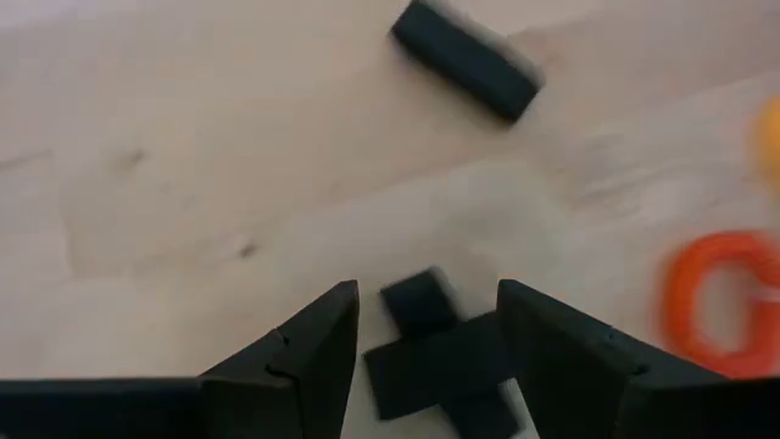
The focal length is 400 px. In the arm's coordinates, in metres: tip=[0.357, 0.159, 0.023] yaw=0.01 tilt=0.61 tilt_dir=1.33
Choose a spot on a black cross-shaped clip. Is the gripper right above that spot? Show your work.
Black cross-shaped clip: pixel (438, 353)
Going straight down, the gripper lands at: (424, 293)
Gap right in the image ≈ 0.004 m
Gap up in the image ≈ -0.016 m
Image right, in the arm's axes = (cos(yaw), sin(yaw)) = (cos(0.01), sin(0.01)) = (1.000, 0.010)
Image up, in the arm's axes = (-sin(yaw), cos(yaw)) = (-0.010, 1.000)
Move = gap right · image right + gap up · image up = 0.004 · (1.000, 0.010) + (-0.016) · (-0.010, 1.000) = (0.004, -0.016) m
New position = tip + move = (0.357, 0.159) + (0.004, -0.016) = (0.361, 0.143) m
Distance to move = √(0.004² + (-0.016)²) = 0.016 m
Lined up (within 0.02 m)? 0.016 < 0.02, so yes
